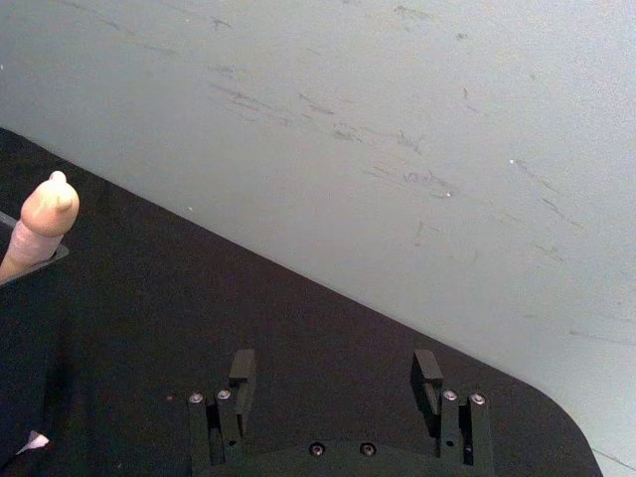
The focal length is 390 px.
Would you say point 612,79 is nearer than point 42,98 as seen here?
Yes

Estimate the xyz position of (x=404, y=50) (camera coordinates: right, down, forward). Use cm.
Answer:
(8.0, -16.9, 34.8)

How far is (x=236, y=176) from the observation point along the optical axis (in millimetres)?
440

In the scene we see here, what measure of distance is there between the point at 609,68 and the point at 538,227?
141mm

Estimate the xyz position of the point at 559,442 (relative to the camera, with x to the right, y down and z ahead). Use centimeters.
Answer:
(23.0, 19.2, 36.5)

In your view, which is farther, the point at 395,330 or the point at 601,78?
the point at 395,330

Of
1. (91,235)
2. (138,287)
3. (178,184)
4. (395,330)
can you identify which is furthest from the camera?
(178,184)

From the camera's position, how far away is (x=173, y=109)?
43.3 centimetres

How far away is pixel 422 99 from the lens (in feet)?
1.18

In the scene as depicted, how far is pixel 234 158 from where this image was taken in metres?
0.43

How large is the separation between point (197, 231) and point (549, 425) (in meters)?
0.41

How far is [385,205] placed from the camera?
15.87 inches

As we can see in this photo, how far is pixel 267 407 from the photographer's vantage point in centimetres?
29.3

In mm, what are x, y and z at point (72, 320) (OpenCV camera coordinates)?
(-184, 62, 292)

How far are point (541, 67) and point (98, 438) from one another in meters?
0.43

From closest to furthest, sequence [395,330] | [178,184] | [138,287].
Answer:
[138,287], [395,330], [178,184]

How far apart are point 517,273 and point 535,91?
0.563 ft

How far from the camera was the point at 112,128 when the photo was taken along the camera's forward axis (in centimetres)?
46.3

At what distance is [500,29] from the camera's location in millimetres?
322

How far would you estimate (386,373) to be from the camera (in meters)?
0.36

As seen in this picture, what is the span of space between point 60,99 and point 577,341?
643 millimetres

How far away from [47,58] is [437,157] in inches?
18.06
